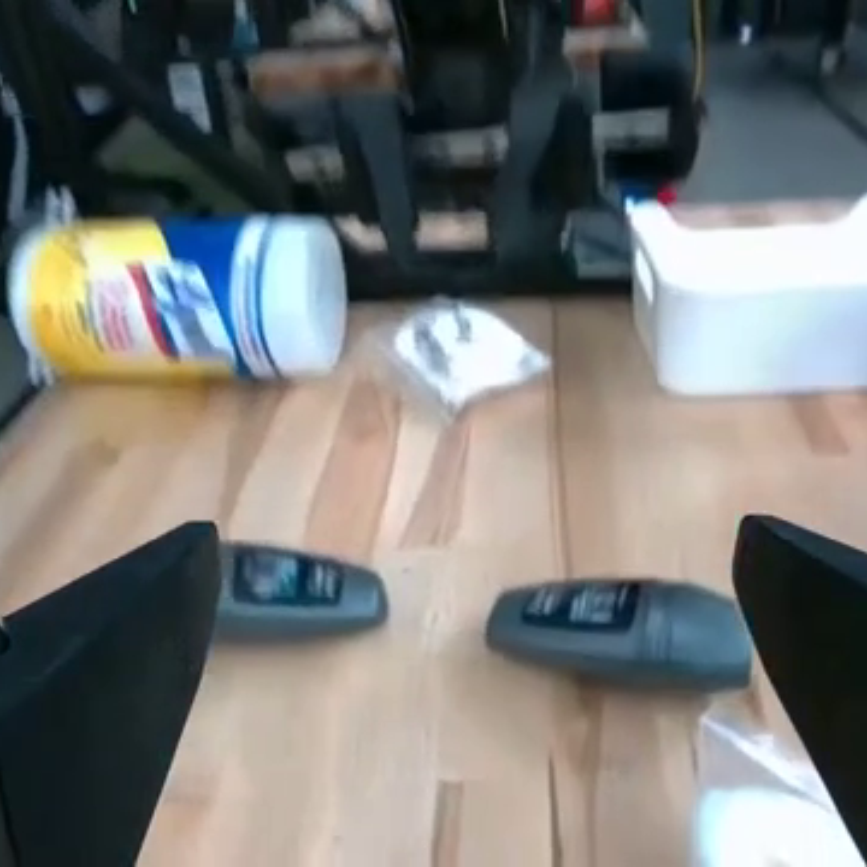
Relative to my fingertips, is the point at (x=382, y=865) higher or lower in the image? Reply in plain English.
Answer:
The point at (x=382, y=865) is lower in the image.
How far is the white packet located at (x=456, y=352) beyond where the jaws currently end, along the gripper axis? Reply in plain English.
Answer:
The fingertips would draw level with the white packet located at (x=456, y=352) after a forward move of 16 inches.
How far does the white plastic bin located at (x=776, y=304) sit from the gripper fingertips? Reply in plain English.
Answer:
The white plastic bin located at (x=776, y=304) lies roughly 16 inches from the fingertips.
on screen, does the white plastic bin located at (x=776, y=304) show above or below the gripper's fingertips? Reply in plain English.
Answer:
The white plastic bin located at (x=776, y=304) appears above the gripper's fingertips in the picture.
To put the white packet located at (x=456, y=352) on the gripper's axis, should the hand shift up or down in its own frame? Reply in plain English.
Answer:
In the gripper's frame, the vertical direction toward the white packet located at (x=456, y=352) is down.
